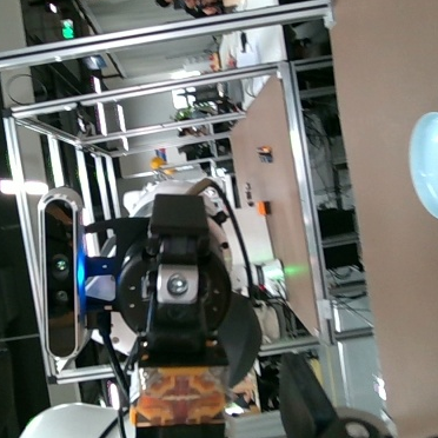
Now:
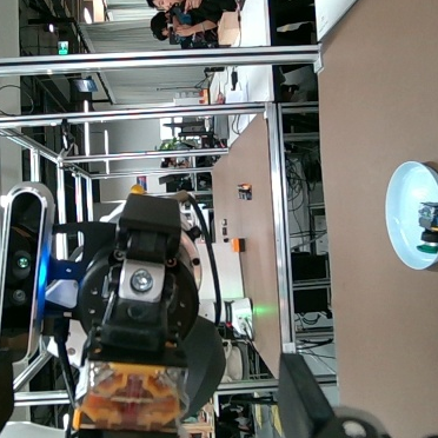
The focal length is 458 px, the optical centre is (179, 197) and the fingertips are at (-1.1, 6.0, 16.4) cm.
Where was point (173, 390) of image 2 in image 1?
[218, 386]
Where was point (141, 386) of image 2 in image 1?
[188, 385]
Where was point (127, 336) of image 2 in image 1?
[171, 341]
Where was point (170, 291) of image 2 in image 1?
[204, 290]
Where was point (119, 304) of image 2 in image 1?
[159, 308]
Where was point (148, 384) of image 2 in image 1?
[195, 382]
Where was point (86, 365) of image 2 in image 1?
[136, 369]
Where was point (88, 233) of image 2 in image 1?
[119, 230]
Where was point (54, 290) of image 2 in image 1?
[93, 285]
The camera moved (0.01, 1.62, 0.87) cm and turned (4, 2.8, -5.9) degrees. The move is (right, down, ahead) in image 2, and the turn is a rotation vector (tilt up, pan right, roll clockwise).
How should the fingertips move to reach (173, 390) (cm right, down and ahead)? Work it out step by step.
Match in image 1: (218, 386)
Lens distortion: small
Corrected for the turn = (218, 386) rotated by (-4, -2.8, 5.9) degrees = (175, 426)
Disparity in y = 426 - 390 = 36 px
Pixels from centre = 426 - 197 = 229 px
Depth = (focal length × move down - pixels from centre × move ahead) / disparity = (458 × 1.62 - 229 × 0.87) / 36 = (741.96 - 199.23) / 36 = 542.73 / 36 = 15.1 cm
Right of the camera = (x - centre x) × depth / focal length = (173 - 179) × 15.1 / 458 = -0.2 cm
Down from the camera = (y - centre y) × depth / focal length = (390 - 197) × 15.1 / 458 = 6.4 cm
From the fingertips = (right, down, depth) - fingertips = (-0.2, 6.4, 15.1) - (-1.1, 6.0, 16.4) = (0.9, 0.4, -1.3) cm
If I closed now, would that point be between the fingertips? yes
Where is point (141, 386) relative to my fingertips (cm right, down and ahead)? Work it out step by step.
Match in image 1: (188, 385)
Lens distortion: small
Corrected for the turn = (188, 385) rotated by (-4, -2.8, 5.9) degrees = (144, 423)
Disparity in y = 423 - 386 = 37 px
Pixels from centre = 423 - 197 = 226 px
Depth = (focal length × move down - pixels from centre × move ahead) / disparity = (458 × 1.62 - 226 × 0.87) / 37 = (741.96 - 196.62) / 37 = 545.34 / 37 = 14.7 cm
Right of the camera = (x - centre x) × depth / focal length = (141 - 179) × 14.7 / 458 = -1.2 cm
Down from the camera = (y - centre y) × depth / focal length = (386 - 197) × 14.7 / 458 = 6.1 cm
From the fingertips = (right, down, depth) - fingertips = (-1.2, 6.1, 14.7) - (-1.1, 6.0, 16.4) = (-0.1, 0.1, -1.7) cm
If I closed now, would that point be between the fingertips? yes
